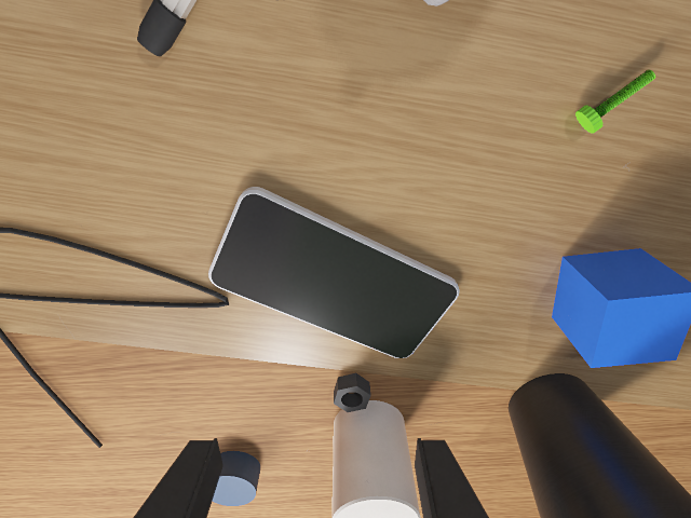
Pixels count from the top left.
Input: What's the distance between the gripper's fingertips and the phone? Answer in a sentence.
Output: Distance from the claw tips to the phone is estimated at 13.1 cm.
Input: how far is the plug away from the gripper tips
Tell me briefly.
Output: Straight-line range from the fingertips to the plug: 18.9 cm.
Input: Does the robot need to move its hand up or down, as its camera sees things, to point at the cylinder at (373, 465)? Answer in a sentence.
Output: As shown by the wrist cam, the gripper reaches the cylinder at (373, 465) in aim by moving down.
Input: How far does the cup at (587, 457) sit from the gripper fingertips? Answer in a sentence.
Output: Right now, the cup at (587, 457) is 20.0 cm from the gripper tips.
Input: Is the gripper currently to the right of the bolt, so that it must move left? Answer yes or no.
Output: No.
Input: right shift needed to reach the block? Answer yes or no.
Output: Yes.
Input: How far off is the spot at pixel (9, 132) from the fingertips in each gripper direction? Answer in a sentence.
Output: My fingers reach the spot at pixel (9, 132) once I move 17.3 cm to the left, 8.0 cm up and 13.2 cm forward.
